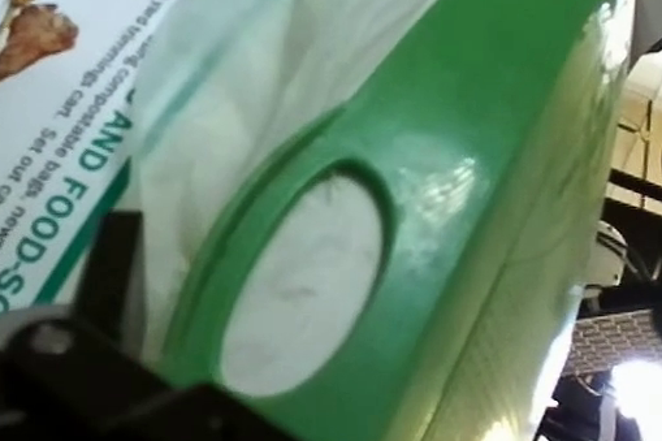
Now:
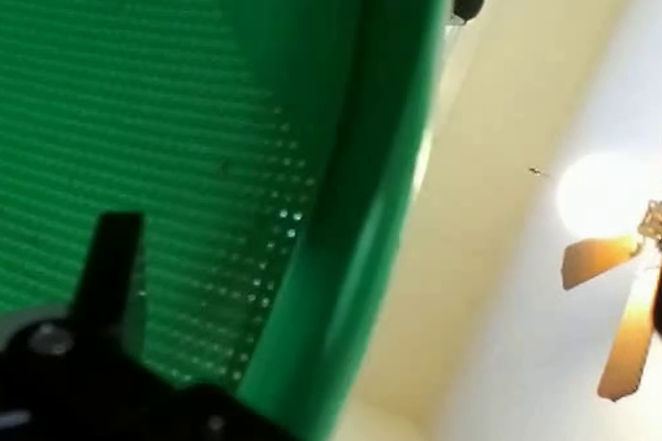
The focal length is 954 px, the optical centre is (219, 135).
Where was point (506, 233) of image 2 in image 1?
out of view
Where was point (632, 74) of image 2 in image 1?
out of view
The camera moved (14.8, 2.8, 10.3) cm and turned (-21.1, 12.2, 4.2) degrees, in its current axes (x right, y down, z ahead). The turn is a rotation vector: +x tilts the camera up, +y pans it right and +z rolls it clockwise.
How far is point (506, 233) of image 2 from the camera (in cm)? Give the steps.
Same point in image 1: out of view, so can't triangulate
Estimated depth ≈ 375.3 cm
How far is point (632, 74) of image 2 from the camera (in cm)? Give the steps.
Same point in image 1: out of view, so can't triangulate
Estimated depth ≈ 323.5 cm
